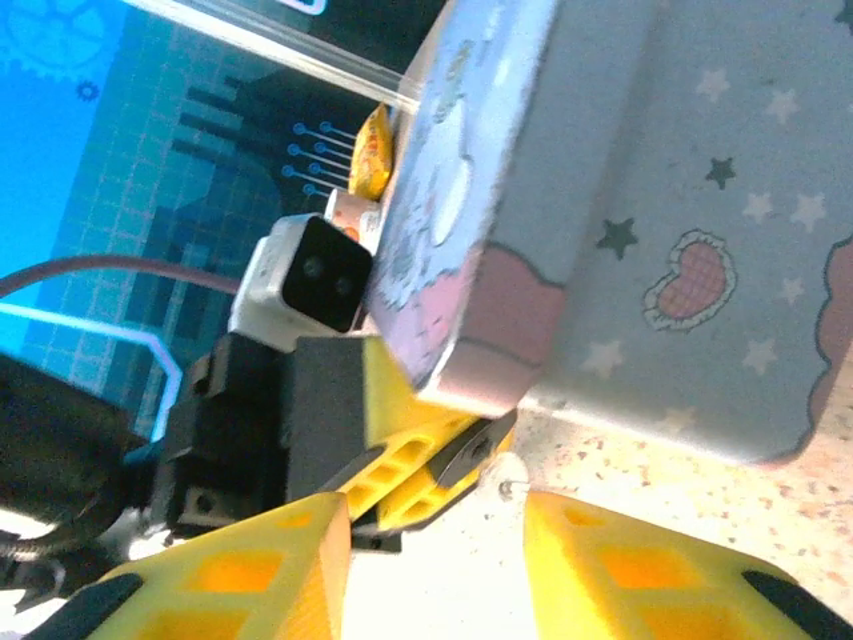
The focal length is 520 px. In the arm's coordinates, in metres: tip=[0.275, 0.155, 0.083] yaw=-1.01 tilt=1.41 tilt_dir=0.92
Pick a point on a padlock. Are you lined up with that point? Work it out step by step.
Padlock: at (507, 487)
Going straight down, the gripper lands at: (757, 569)
Gap right in the image ≈ -0.101 m
Gap up in the image ≈ 0.060 m
Image right, in the arm's axes = (cos(yaw), sin(yaw)) = (cos(-1.01), sin(-1.01)) = (0.532, -0.847)
Image up, in the arm's axes = (-sin(yaw), cos(yaw)) = (0.847, 0.532)
Move = gap right × image right + gap up × image up = -0.101 × (0.532, -0.847) + 0.060 × (0.847, 0.532) = (-0.003, 0.117) m
Target = tip + move = (0.275, 0.155) + (-0.003, 0.117) = (0.272, 0.272) m
Distance to move = √((-0.003)² + 0.117²) = 0.117 m
Lined up (within 0.02 m)? 0.117 ≥ 0.02, so no
